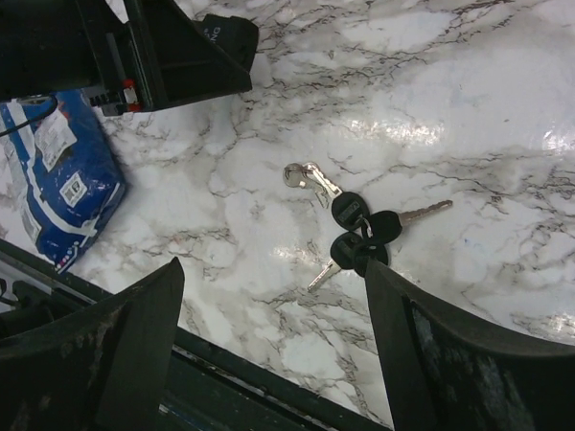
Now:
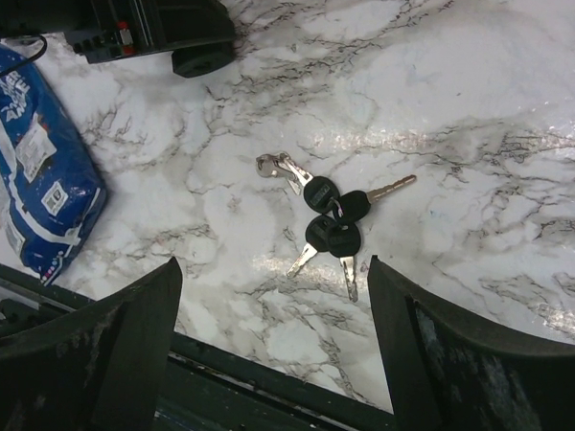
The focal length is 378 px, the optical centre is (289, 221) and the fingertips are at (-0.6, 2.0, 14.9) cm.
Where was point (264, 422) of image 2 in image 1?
[274, 430]
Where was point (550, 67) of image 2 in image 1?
out of view
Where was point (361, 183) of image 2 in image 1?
[393, 203]
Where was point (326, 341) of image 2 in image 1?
[343, 358]
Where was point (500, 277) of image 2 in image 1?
[533, 314]
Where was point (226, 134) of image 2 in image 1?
[253, 138]
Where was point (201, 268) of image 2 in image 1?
[219, 272]
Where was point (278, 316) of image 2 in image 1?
[295, 328]
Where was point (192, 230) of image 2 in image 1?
[211, 232]
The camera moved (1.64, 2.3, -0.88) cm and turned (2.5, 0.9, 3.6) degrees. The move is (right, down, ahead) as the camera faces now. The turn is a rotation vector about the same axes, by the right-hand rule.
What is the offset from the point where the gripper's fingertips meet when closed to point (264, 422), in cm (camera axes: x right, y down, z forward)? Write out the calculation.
Match in image 1: (274, 430)
Lens distortion: small
Corrected for the turn = (274, 430) rotated by (-2.5, -0.9, -3.6) degrees = (282, 453)
Disparity in y = 453 - 422 = 31 px
Pixels from centre = 453 - 221 = 232 px
Depth = (focal length * move down - pixels from centre * move ahead) / disparity = (378 * 2.3 - 232 * (-0.88)) / 31 = (869.4 - (-204.16)) / 31 = 1073.56 / 31 = 34.6 cm
Right of the camera ~ -2.2 cm
Down from the camera ~ 18.7 cm
Offset = (right, down, depth) - fingertips = (-2.2, 18.7, 34.6) - (-0.6, 2.0, 14.9) = (-1.6, 16.7, 19.7) cm
Between the fingers? no
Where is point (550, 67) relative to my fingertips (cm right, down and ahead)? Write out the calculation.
Match in image 1: out of view, so can't triangulate
Depth by eye ~ 22.2 cm
Right of the camera ~ 15.6 cm
Down from the camera ~ -9.2 cm
Offset = (right, down, depth) - fingertips = (15.6, -9.2, 22.2) - (-0.6, 2.0, 14.9) = (16.2, -11.2, 7.3) cm
Between the fingers? no
